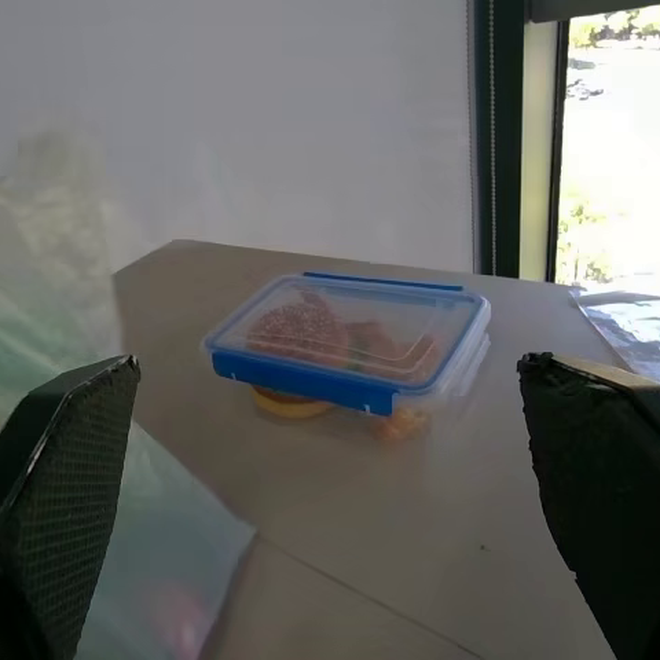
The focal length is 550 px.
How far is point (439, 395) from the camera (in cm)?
32.2
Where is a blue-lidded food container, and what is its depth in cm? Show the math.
Position in the image: (393, 349)
Opposite edges: (205, 340), (479, 365)
Span in pixels = sqrt((479 - 205)^2 + (365 - 340)^2) = 275 px
True span: about 20.0 cm
Depth = focal length * true span / span in pixels = 550 * 20.0 / 275 = 40.0 cm
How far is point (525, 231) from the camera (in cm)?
72.7
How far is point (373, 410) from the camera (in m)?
0.338
